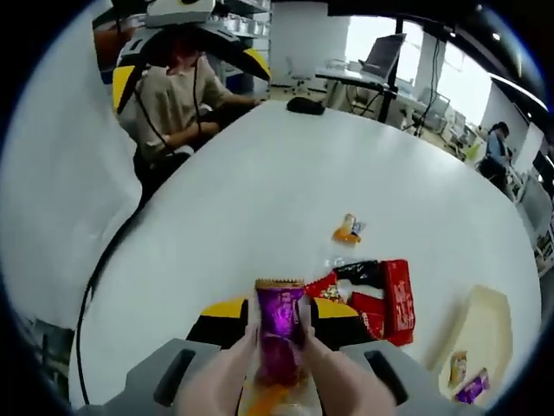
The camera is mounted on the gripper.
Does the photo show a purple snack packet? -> yep
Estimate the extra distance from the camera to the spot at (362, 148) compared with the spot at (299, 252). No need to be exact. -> 137 mm
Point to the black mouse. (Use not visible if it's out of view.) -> (305, 105)
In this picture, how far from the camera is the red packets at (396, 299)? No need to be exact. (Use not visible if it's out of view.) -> 122 mm
